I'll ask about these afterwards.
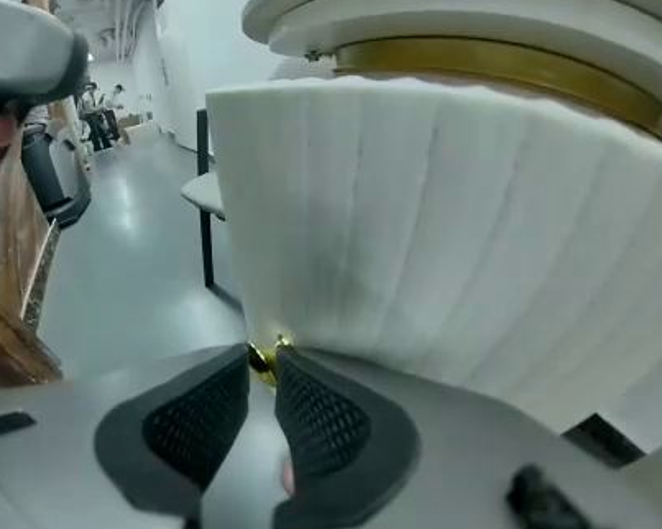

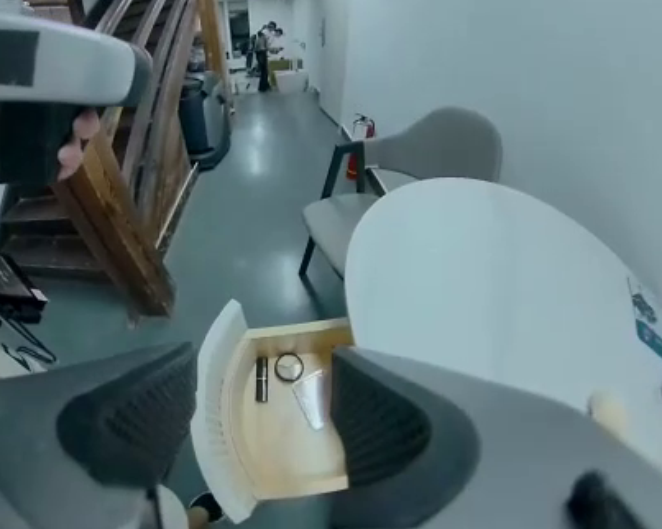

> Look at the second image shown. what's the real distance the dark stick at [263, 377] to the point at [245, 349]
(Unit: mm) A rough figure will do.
~86 millimeters.
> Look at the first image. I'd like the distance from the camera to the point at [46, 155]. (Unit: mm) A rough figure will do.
~767 millimeters.
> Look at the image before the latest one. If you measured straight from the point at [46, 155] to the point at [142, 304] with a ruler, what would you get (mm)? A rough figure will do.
~1236 millimeters.
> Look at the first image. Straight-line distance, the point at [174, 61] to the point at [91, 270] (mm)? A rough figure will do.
~2380 millimeters.
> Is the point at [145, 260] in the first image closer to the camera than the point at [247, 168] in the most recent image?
Yes.
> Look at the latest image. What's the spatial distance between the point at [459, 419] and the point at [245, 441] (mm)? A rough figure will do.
~403 millimeters.
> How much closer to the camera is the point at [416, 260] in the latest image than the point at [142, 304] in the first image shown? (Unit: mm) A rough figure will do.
466 millimeters.
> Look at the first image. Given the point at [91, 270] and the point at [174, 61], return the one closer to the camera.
The point at [91, 270].
